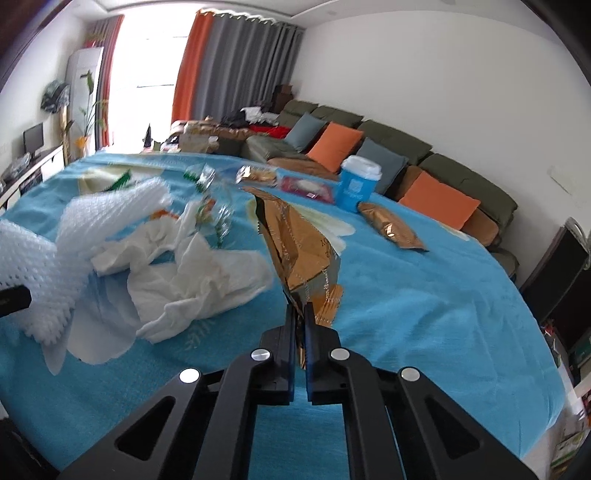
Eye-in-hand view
When the spot at (402, 130) and the spot at (312, 201) are compared by camera distance, the farther is the spot at (402, 130).
When the spot at (380, 322) and the spot at (246, 248) are compared by camera distance, the farther is the spot at (246, 248).
When the spot at (374, 225) and the spot at (475, 158) are compared by camera distance, the farther is the spot at (475, 158).
The spot at (202, 216) sits 16.9 centimetres from the camera.
